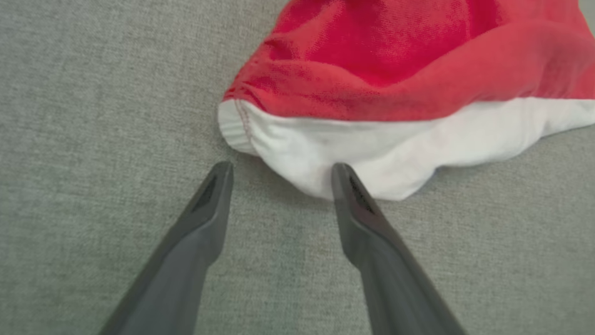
Question: How far away from the viewer does pixel (431, 224) sit? (in centimeters)
Answer: ~14.9 cm

Question: How far off is pixel (176, 282) from whoever took this picture? (in centimeters)
Answer: ~6.6 cm

Question: Please tell me the depth of pixel (490, 136) as seen from the camera. (in centimeters)
Answer: ~13.2 cm

